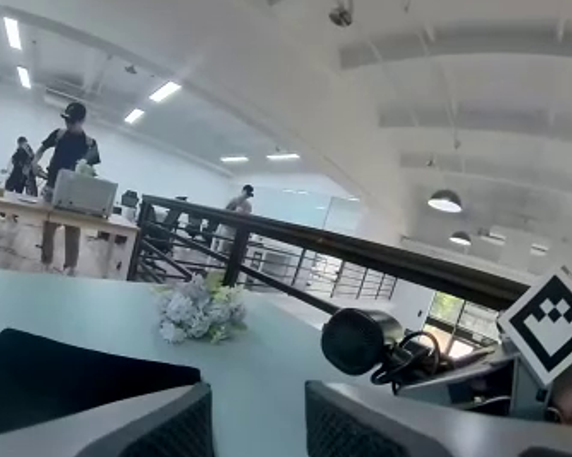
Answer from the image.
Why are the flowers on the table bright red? They aren't red; they're whitish and pale purple.
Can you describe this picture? A tilted wrist-camera view shows a pale table with a bunch of light-coloured flowers and a round black object with a cable, in front of a dark railing and a bright white room with people in the background.
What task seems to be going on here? Unclear; the gripper is over a table with flowers
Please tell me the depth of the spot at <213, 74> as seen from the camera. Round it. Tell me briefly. 2.3 m, roughly.
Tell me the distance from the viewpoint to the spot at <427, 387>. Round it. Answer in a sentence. The camera is 0.2 m from the spot at <427, 387>.
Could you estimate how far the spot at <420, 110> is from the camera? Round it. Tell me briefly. About 4.0 m from the camera.
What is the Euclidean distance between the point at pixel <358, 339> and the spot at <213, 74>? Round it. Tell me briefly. Estimated: 2.8 m.
